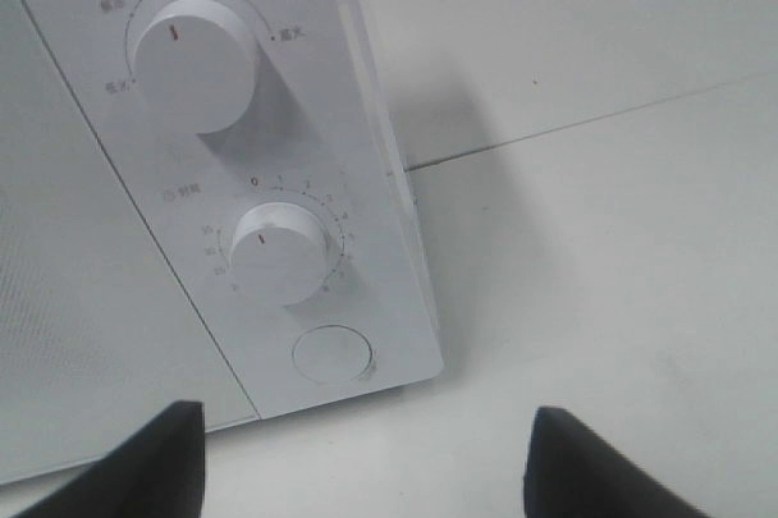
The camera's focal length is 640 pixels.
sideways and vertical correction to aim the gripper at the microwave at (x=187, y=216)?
Left by 6.7 centimeters; up by 0.9 centimeters
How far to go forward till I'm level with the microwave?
13.8 centimeters
